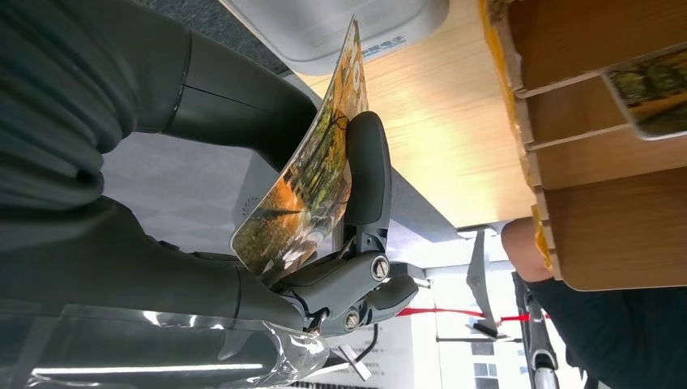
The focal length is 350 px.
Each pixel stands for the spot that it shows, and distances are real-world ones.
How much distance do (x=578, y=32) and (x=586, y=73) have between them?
1.8cm

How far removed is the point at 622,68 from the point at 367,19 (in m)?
0.100

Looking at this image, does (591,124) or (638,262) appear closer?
(591,124)

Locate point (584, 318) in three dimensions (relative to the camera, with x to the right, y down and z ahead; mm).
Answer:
(428, 212, 610)

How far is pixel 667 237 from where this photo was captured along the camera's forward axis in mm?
186

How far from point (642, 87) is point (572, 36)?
0.032 metres

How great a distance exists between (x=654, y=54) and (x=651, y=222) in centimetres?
12.7

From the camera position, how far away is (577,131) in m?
0.134

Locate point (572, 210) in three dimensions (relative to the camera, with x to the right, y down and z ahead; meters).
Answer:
(0.141, 0.007, 0.212)

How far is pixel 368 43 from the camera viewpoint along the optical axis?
6.76 inches

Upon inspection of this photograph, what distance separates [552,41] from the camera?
0.409 ft

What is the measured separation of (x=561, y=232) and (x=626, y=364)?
1.930 ft

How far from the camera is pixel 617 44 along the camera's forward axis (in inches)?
4.49

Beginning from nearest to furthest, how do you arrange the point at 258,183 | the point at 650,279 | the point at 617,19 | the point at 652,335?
1. the point at 617,19
2. the point at 650,279
3. the point at 652,335
4. the point at 258,183

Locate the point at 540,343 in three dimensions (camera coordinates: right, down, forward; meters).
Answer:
(0.939, 0.683, 1.637)

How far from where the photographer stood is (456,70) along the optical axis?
0.236 meters

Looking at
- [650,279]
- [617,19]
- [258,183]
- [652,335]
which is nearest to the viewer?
[617,19]

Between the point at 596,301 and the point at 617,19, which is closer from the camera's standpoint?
the point at 617,19

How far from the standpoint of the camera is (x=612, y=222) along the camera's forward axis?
7.87 inches

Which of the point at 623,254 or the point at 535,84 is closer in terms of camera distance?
the point at 535,84

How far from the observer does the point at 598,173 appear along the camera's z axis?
0.673ft

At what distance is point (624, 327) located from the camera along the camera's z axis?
596mm

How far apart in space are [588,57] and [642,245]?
13.2 cm
